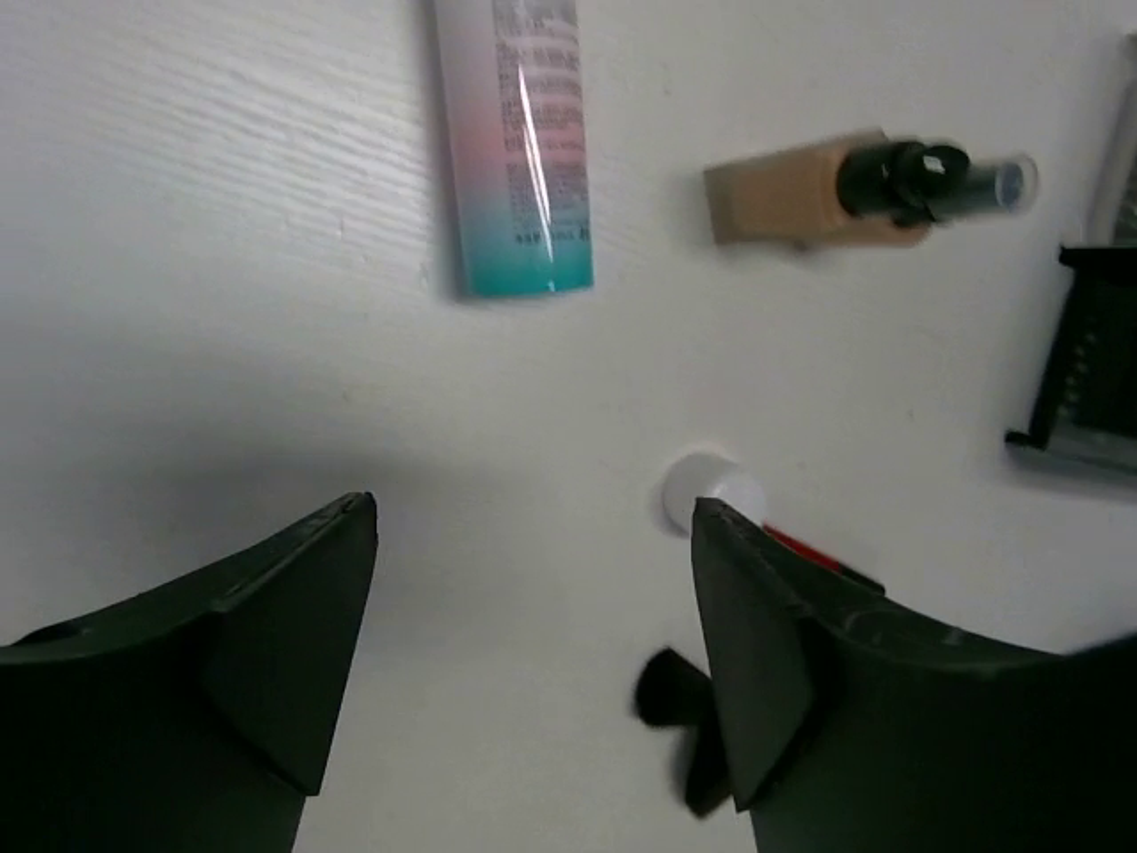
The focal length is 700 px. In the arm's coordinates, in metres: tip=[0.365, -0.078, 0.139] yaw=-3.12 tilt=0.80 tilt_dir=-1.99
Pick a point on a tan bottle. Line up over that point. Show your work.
Tan bottle: pixel (775, 196)
Spot straight below the gripper: (410, 422)
Gap right in the picture ≈ 0.124 m
Gap up in the picture ≈ 0.081 m
Picture right, in the arm's axes = (cos(yaw), sin(yaw)) = (cos(-3.12), sin(-3.12)) = (-1.000, -0.022)
Picture up, in the arm's axes = (-sin(yaw), cos(yaw)) = (0.022, -1.000)
Move = gap right × picture right + gap up × picture up = 0.124 × (-1.000, -0.022) + 0.081 × (0.022, -1.000) = (-0.122, -0.084) m
Goal = tip + move = (0.365, -0.078) + (-0.122, -0.084) = (0.243, -0.162) m
Distance to move = √((-0.122)² + (-0.084)²) = 0.148 m
Lined up already (within 0.02 m)? 0.148 ≥ 0.02, so no
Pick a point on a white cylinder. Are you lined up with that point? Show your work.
White cylinder: pixel (704, 475)
Spot straight below the gripper: (410, 422)
Gap right in the picture ≈ 0.123 m
Gap up in the picture ≈ -0.030 m
Picture right, in the arm's axes = (cos(yaw), sin(yaw)) = (cos(-3.12), sin(-3.12)) = (-1.000, -0.022)
Picture up, in the arm's axes = (-sin(yaw), cos(yaw)) = (0.022, -1.000)
Move = gap right × picture right + gap up × picture up = 0.123 × (-1.000, -0.022) + (-0.030) × (0.022, -1.000) = (-0.124, 0.027) m
Goal = tip + move = (0.365, -0.078) + (-0.124, 0.027) = (0.241, -0.051) m
Distance to move = √((-0.124)² + 0.027²) = 0.127 m
Lined up (within 0.02 m)? 0.127 ≥ 0.02, so no
